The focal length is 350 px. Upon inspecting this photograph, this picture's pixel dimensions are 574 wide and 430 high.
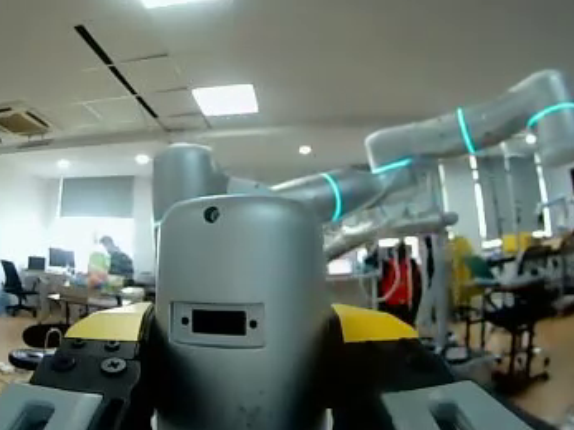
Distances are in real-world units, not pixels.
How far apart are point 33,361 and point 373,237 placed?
185.4 centimetres

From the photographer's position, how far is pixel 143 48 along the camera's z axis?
237.1 centimetres

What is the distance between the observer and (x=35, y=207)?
4.865 meters

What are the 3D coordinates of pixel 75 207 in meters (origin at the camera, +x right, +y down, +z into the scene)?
(-3.360, -0.013, 4.887)

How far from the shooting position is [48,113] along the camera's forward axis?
10.553 feet

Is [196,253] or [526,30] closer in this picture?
[196,253]

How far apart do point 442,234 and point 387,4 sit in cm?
166.5

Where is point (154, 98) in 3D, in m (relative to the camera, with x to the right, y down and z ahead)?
(-1.339, -1.164, 3.229)

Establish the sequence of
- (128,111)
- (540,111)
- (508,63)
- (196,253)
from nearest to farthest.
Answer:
1. (196,253)
2. (540,111)
3. (508,63)
4. (128,111)

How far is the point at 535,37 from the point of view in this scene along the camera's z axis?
236.0 centimetres

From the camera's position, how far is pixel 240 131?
410.6 centimetres

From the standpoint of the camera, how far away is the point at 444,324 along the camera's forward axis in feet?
7.100

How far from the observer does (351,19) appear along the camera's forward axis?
227.1 cm

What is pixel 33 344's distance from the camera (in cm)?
130.4

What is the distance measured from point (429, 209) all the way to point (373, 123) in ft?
7.790

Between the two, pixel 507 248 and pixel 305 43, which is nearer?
pixel 305 43

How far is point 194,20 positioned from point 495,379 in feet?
10.517

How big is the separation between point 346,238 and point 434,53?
2101 millimetres

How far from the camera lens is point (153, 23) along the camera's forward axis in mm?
2094

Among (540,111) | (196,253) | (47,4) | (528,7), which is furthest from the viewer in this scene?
(528,7)

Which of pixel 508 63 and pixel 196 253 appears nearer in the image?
pixel 196 253

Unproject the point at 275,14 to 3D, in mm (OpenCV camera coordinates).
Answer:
(-56, -1401, 2170)

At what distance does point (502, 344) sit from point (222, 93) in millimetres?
3499
